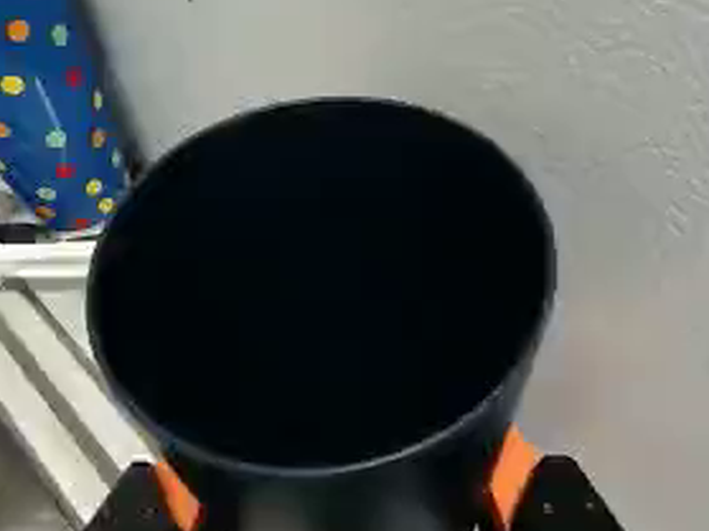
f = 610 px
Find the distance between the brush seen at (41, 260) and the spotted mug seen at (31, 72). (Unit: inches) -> Approx. 3.6 in
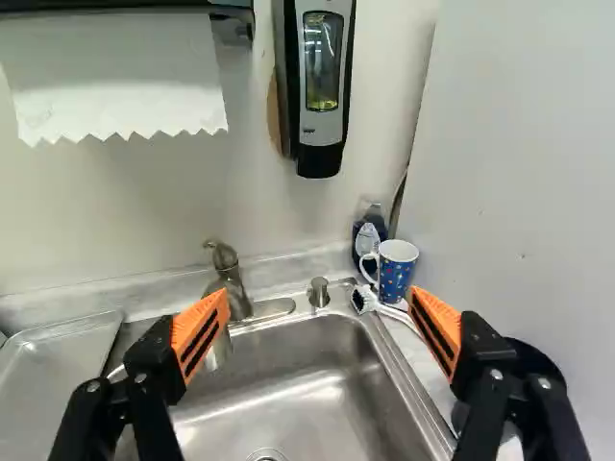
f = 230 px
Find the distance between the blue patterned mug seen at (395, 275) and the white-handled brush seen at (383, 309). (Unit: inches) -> Approx. 3.3 in
